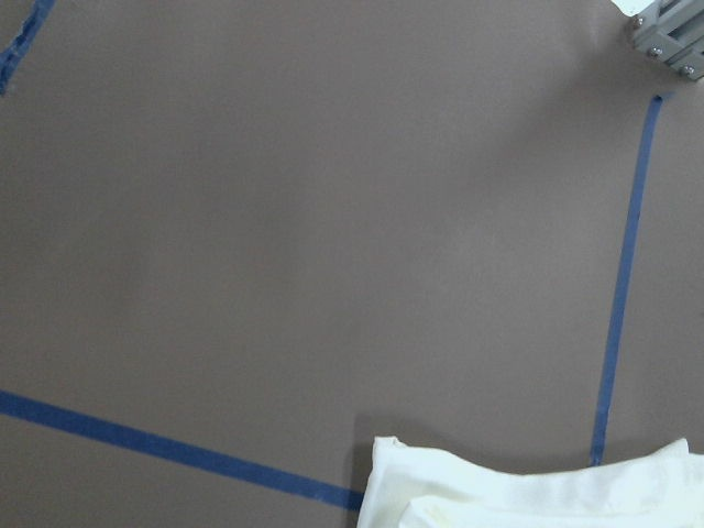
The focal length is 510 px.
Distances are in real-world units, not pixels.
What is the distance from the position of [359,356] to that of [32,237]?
180 mm

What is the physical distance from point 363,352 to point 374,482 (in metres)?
0.069

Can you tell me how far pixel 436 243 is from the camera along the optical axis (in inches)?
12.56

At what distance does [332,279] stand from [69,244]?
0.453ft

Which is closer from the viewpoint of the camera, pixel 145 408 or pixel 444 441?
pixel 145 408

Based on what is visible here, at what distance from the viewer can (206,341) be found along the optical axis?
0.884 ft

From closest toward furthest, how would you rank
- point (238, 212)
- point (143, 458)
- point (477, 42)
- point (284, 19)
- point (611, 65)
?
point (143, 458) < point (238, 212) < point (284, 19) < point (477, 42) < point (611, 65)

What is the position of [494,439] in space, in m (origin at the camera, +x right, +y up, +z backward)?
(0.084, -0.102, -0.304)

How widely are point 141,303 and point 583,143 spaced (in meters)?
0.314

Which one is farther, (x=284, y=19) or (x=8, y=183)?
(x=284, y=19)

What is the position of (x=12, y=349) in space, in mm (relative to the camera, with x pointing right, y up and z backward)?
(-163, -39, -244)

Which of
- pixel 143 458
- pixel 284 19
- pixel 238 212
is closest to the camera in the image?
pixel 143 458

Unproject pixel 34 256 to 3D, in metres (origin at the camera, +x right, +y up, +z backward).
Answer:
(-0.158, 0.005, -0.254)

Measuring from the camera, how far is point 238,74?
0.995ft

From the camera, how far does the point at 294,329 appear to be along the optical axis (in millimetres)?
283

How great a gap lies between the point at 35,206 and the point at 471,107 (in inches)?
10.55

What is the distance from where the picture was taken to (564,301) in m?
0.338

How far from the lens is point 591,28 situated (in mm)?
393

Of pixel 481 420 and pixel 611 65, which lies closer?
pixel 481 420

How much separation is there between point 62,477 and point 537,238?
0.303 m

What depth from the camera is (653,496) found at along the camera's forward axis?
32.5 cm

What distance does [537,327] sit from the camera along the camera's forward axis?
1.076 feet

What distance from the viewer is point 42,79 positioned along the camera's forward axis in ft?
0.891
